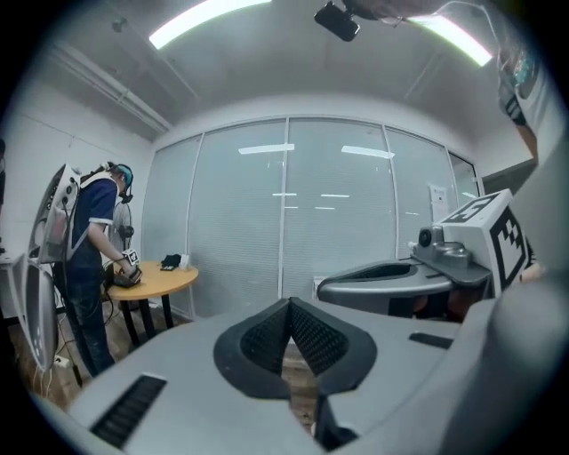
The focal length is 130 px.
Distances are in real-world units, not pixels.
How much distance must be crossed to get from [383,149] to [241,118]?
1.638m

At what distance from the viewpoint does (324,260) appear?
113.4 cm

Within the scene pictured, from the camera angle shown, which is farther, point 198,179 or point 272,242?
point 198,179

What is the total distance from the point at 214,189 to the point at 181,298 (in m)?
1.384

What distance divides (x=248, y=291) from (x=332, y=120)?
6.469ft

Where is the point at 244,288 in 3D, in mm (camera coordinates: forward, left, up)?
(1203, 416, -565)

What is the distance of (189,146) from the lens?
1365 millimetres

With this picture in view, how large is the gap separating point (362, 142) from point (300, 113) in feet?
2.420

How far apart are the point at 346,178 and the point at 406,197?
66.5 cm

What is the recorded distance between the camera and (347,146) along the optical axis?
3.746 feet

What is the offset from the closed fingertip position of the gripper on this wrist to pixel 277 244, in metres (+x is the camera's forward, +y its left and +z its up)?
(1.071, 0.090, -0.079)

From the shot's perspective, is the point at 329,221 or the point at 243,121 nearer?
the point at 329,221

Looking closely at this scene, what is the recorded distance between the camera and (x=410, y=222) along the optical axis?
1.041 metres

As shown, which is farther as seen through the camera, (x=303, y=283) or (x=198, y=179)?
(x=198, y=179)

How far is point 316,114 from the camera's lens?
116.0 cm

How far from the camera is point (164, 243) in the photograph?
1342mm

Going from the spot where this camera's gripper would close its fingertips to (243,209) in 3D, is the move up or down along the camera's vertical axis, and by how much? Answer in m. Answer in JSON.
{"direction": "up", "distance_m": 0.251}

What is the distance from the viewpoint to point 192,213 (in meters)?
1.305

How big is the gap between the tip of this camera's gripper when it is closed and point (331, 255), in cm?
109.9

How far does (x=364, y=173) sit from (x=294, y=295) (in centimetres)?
131.1

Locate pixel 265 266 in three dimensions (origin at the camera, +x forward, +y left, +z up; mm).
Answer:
(1186, 197, -330)

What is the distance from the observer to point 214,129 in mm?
1308

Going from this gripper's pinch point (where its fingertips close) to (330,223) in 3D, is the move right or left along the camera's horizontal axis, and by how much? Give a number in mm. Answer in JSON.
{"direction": "right", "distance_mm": 370}

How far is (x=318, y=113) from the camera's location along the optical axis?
3.869 ft

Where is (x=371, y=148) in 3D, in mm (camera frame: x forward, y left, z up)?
(1112, -856, 830)
